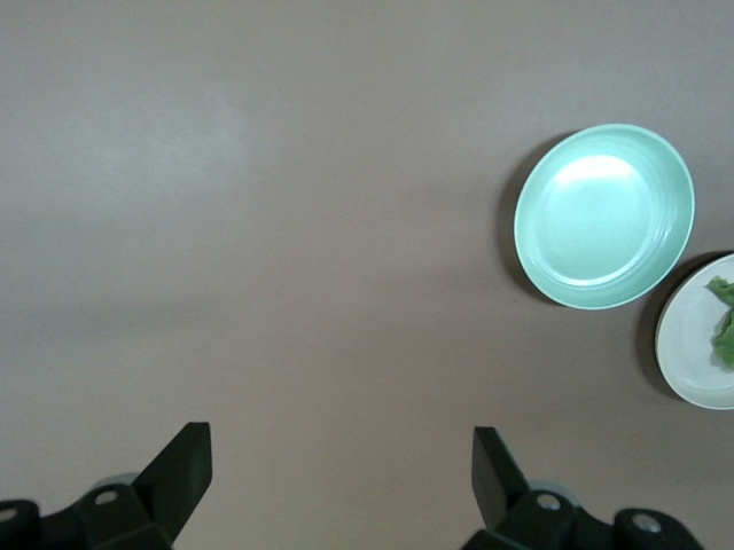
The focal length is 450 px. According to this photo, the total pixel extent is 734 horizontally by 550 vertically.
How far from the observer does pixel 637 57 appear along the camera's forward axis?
1.505 feet

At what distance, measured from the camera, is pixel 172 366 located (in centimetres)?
51.8

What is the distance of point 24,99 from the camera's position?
1.447ft

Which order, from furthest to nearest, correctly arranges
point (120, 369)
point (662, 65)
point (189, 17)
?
1. point (120, 369)
2. point (662, 65)
3. point (189, 17)

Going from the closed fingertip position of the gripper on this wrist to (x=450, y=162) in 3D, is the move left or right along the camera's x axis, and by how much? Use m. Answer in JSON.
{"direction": "right", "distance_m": 0.096}

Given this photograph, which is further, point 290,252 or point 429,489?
point 429,489

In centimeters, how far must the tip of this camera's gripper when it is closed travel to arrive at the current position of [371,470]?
44.0

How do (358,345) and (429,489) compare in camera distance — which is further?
(429,489)

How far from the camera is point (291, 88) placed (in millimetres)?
450

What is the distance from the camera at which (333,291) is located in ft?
1.656

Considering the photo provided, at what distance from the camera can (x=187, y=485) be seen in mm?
132

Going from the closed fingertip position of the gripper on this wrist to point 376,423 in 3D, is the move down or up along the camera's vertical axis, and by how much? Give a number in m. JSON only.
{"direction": "down", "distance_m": 0.115}

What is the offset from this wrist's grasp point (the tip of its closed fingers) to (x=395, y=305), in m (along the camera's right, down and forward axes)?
(0.039, -0.033, 0.349)

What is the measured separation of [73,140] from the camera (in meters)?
0.453

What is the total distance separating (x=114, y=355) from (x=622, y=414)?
2.055 feet

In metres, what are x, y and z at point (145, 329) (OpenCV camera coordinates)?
(-0.258, 0.057, 0.506)

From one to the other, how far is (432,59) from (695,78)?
0.281 metres

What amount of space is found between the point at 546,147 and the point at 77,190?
50.2 cm

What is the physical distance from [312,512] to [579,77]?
0.605 metres

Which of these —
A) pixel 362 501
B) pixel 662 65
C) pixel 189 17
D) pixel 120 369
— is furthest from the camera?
pixel 362 501

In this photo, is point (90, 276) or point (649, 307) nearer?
point (90, 276)

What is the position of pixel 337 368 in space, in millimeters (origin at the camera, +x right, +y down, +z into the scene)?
(-39, 105, 528)

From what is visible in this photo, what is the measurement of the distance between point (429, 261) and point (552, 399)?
0.785 ft

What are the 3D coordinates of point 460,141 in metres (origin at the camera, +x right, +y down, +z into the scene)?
(0.095, -0.147, 0.471)

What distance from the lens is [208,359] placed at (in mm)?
518

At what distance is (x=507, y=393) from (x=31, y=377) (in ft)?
1.856

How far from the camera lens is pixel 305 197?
47.8cm
